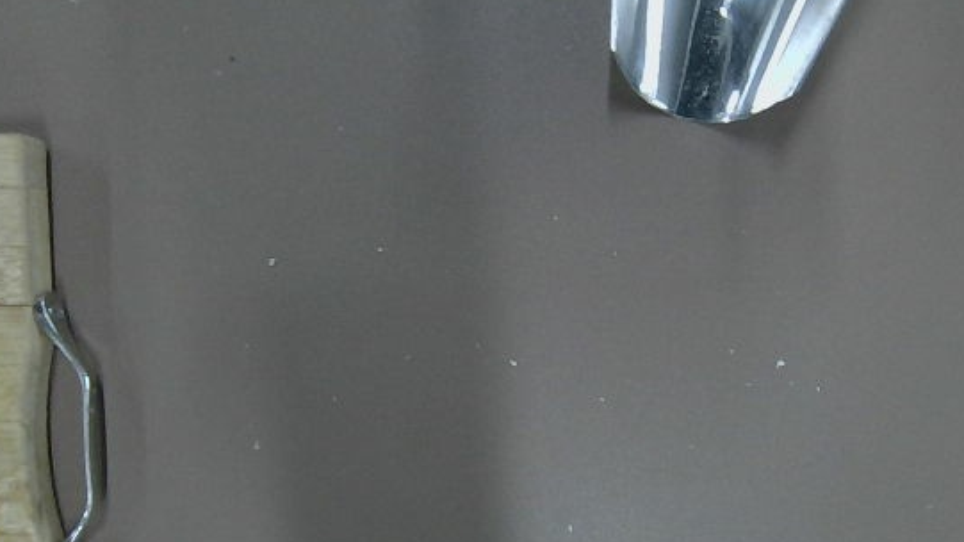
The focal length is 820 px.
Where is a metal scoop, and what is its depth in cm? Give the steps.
Location: (726, 8)
Edge pixels: (612, 23), (833, 23)
Size in pixels = 833 - 612 = 221 px
Actual size ≈ 7.9 cm
Depth = focal length * actual size / size in pixels = 820 * 7.9 / 221 = 29.3 cm
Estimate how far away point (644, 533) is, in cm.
32.8
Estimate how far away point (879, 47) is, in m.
0.308
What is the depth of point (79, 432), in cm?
33.4
